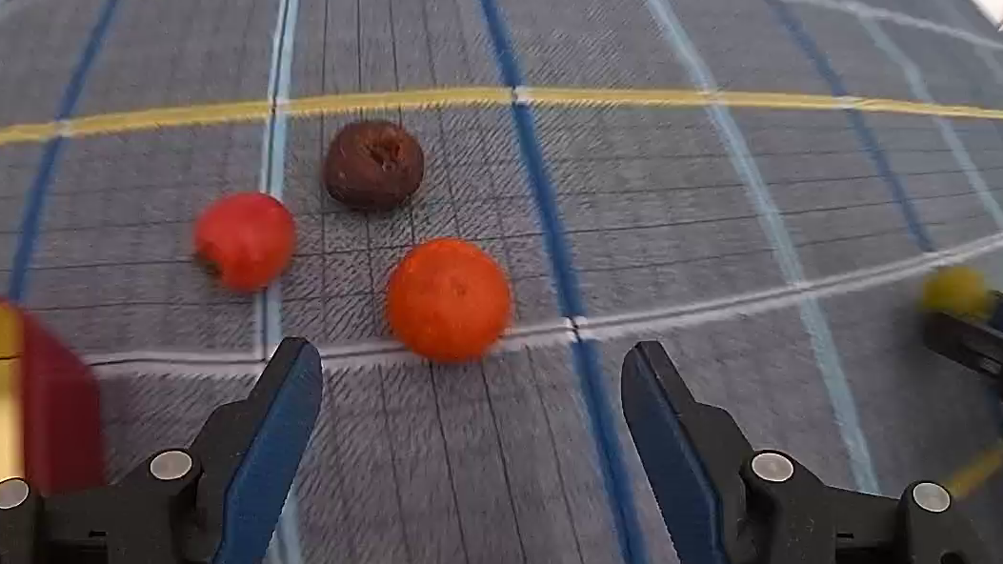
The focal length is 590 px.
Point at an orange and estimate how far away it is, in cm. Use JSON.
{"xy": [447, 292], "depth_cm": 16.8}
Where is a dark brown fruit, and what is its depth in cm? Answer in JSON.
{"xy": [372, 167], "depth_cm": 20.3}
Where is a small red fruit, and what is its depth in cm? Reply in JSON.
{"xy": [246, 235], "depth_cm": 17.4}
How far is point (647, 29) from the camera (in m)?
0.305
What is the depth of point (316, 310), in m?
0.189
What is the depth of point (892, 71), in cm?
33.2
